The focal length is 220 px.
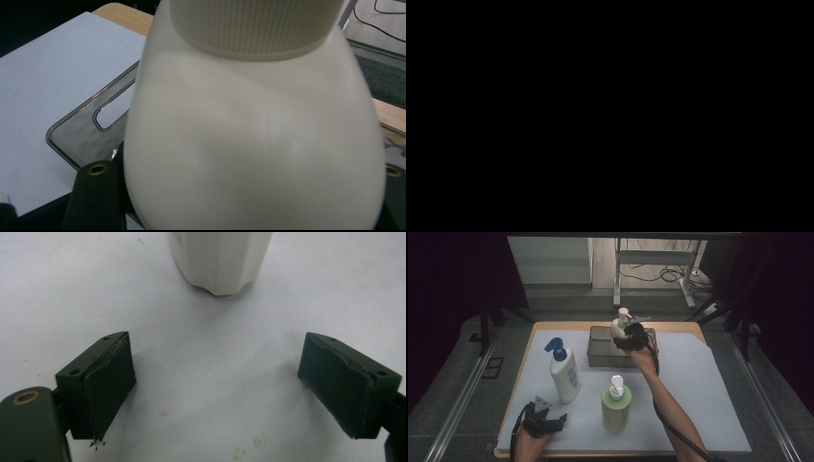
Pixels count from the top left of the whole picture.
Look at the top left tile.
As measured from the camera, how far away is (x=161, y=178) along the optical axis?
63mm

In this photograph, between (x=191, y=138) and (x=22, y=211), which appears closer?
(x=191, y=138)

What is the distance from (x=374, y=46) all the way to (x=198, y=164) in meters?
1.664

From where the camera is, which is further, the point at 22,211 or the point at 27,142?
the point at 27,142

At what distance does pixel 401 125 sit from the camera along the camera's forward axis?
27.1 cm

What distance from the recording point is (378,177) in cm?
6.4

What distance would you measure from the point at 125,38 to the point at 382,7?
75.99 inches

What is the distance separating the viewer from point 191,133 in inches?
2.45

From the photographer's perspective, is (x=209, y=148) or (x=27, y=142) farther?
(x=27, y=142)

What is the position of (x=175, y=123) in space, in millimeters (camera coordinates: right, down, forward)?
(-8, 3, 65)

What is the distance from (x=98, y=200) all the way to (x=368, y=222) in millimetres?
77

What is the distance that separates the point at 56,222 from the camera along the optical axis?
77mm

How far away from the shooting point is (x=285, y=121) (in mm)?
60

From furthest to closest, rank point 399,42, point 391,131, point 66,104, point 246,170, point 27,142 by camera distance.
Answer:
point 399,42
point 66,104
point 27,142
point 391,131
point 246,170

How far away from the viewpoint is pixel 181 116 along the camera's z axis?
0.065m

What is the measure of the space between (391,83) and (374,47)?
30.2 cm

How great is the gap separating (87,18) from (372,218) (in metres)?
0.459

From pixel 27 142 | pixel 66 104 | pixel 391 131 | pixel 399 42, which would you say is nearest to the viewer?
pixel 391 131

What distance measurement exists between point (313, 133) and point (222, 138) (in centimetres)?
2.5

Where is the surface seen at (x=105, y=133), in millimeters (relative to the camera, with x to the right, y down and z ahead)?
(-94, 17, 216)

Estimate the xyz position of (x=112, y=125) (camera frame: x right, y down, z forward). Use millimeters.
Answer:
(-89, 11, 220)

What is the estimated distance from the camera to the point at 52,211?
0.250 feet

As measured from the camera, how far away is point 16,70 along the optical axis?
31.6 centimetres
